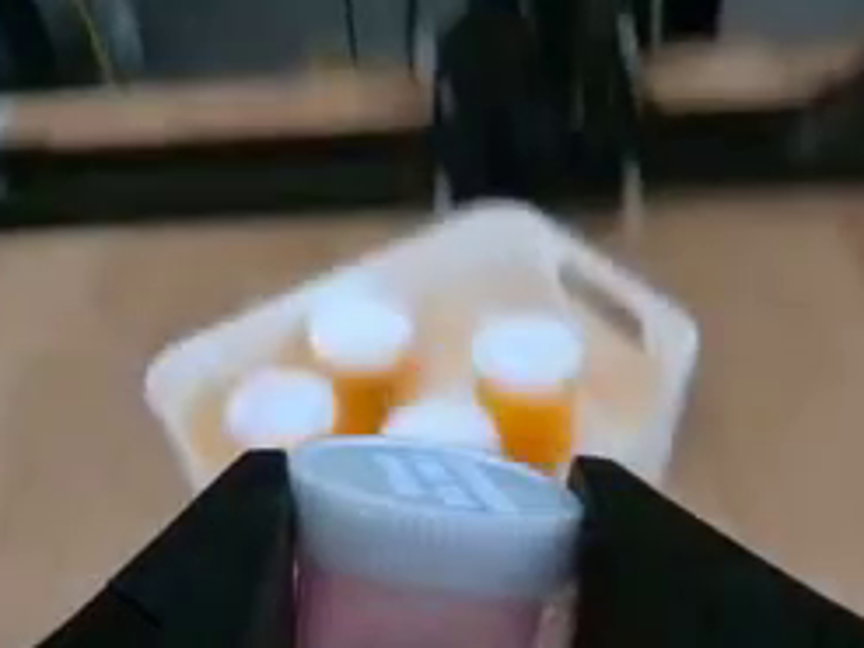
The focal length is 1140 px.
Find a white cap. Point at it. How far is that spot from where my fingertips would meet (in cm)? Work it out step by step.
Where the fingertips would meet: pixel (448, 518), depth: about 11.0 cm
White cap: pixel (281, 411), depth: about 45.7 cm
Forward = object depth - fingertip depth = 45.7 - 11.0 = 34.7 cm
Right of the fingertips: about -3.5 cm
Down from the fingertips: about 1.8 cm
Straight-line distance = sqrt(forward^2 + right^2 + down^2) = sqrt(34.7^2 + (-3.5)^2 + 1.8^2) = 34.9 cm
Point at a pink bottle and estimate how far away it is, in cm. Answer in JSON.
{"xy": [438, 523], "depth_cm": 9.4}
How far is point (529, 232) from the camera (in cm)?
52.0
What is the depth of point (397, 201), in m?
0.685
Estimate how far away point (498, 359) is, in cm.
46.5
